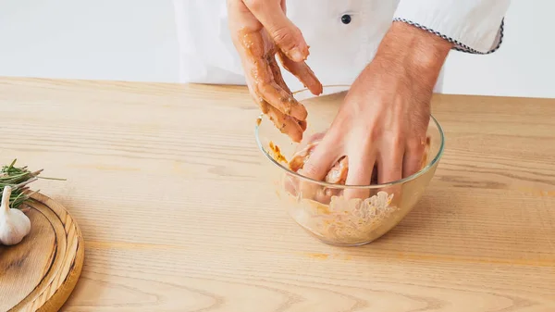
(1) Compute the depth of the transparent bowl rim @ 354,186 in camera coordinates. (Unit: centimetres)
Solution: 99.1 centimetres
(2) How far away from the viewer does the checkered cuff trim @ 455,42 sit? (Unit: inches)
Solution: 43.3 inches
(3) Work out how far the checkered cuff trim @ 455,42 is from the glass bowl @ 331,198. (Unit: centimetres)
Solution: 24.0 centimetres
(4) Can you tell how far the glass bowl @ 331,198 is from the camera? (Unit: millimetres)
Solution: 1027 millimetres
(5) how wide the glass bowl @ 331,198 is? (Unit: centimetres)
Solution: 18.3 centimetres
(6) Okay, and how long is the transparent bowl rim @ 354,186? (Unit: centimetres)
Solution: 19.2 centimetres
